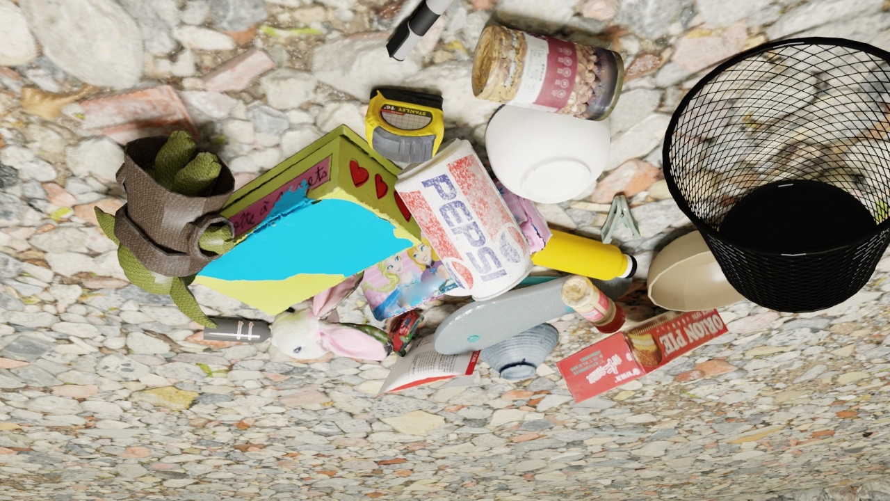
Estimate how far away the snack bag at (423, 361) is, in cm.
89.2
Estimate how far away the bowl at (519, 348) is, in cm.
96.1
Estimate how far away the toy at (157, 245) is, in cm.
57.0
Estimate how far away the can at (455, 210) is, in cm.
58.5
